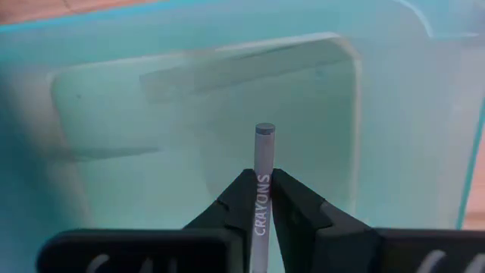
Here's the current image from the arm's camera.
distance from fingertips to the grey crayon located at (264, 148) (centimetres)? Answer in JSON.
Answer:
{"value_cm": 1.9}
